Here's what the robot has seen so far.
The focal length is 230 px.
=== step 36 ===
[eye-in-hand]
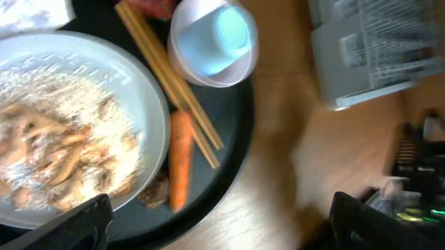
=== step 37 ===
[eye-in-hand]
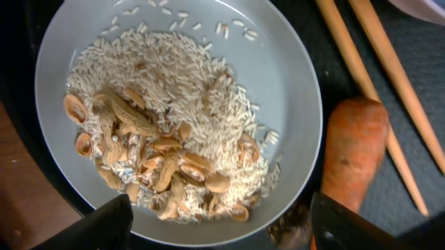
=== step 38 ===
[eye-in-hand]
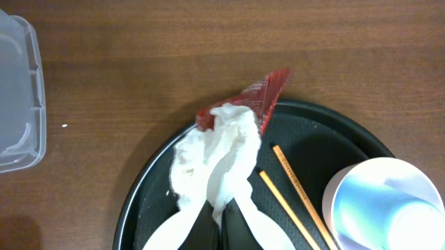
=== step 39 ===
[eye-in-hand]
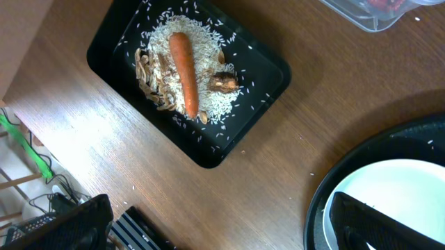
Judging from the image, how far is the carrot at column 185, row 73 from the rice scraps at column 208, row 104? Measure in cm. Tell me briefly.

Straight line: 6 centimetres.

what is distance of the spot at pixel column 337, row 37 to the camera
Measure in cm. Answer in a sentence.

The spot at pixel column 337, row 37 sits about 30 centimetres away.

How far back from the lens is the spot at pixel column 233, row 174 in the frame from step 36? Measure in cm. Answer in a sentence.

The camera is 33 centimetres from the spot at pixel column 233, row 174 in the frame from step 36.

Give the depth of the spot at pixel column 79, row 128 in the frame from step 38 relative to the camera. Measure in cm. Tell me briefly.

Somewhere near 28 centimetres.

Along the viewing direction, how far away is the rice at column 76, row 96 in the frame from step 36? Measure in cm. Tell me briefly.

It's roughly 23 centimetres from the lens.

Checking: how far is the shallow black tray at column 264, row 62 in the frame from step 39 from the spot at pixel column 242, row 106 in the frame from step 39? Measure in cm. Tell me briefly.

7 centimetres or so.

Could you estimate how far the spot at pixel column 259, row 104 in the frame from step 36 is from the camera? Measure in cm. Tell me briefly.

Approximately 40 centimetres.

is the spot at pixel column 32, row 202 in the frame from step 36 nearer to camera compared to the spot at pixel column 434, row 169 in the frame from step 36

Yes

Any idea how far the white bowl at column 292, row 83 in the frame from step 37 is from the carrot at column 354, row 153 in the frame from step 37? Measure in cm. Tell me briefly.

The distance is about 5 centimetres.

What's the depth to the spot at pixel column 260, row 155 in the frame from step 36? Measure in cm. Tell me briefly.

Its depth is about 39 centimetres.

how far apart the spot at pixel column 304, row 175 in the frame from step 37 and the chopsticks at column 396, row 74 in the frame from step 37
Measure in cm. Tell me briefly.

Roughly 8 centimetres.

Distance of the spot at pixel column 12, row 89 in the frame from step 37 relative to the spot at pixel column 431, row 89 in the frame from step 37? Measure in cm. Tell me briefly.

Approximately 27 centimetres.

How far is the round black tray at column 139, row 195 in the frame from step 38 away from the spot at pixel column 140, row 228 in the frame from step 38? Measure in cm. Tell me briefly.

I'd say 4 centimetres.

